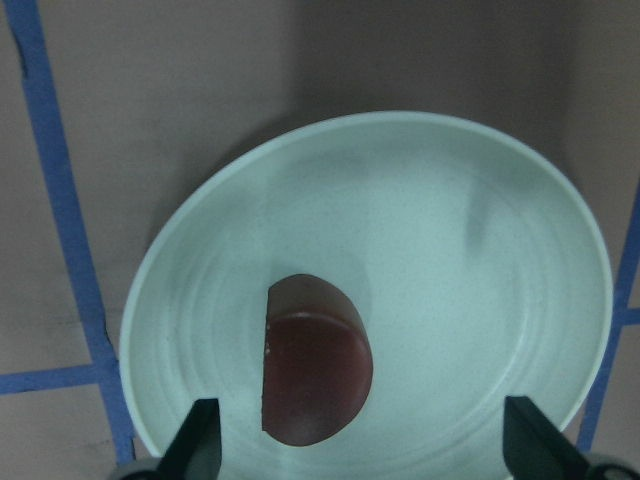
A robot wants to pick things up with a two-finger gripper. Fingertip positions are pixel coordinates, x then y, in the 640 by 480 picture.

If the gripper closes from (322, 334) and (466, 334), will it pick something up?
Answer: No

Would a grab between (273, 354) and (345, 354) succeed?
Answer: No

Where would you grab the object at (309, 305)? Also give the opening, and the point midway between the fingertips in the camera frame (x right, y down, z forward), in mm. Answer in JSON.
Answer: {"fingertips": [[235, 344], [385, 339]], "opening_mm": 64, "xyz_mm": [-5, 44, 196]}

